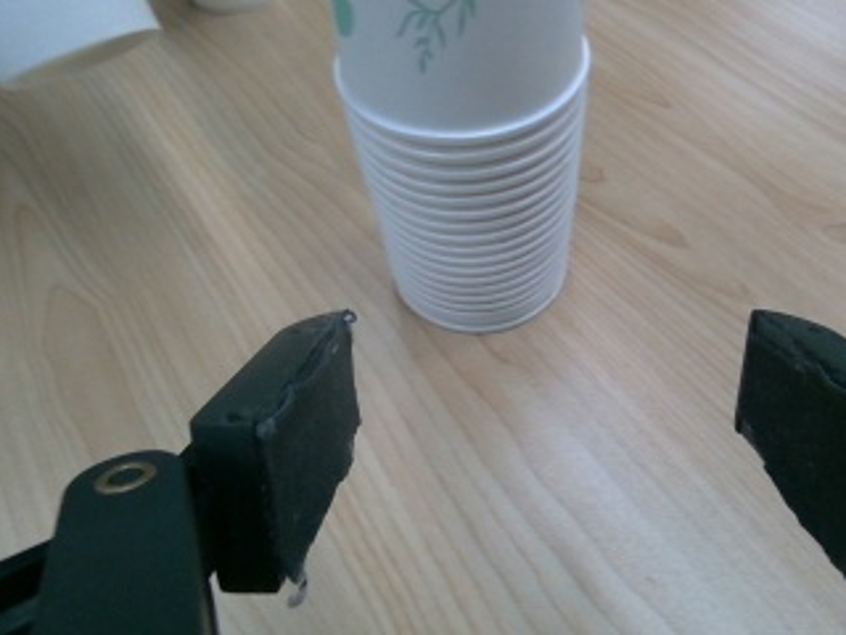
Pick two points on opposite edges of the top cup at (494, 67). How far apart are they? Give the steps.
True span ≈ 6.2 cm
Endpoints: (339, 67), (580, 67)
Span in pixels = 580 - 339 = 241 px
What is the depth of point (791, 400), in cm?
8.5
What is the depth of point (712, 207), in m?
0.26
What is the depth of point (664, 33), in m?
0.33
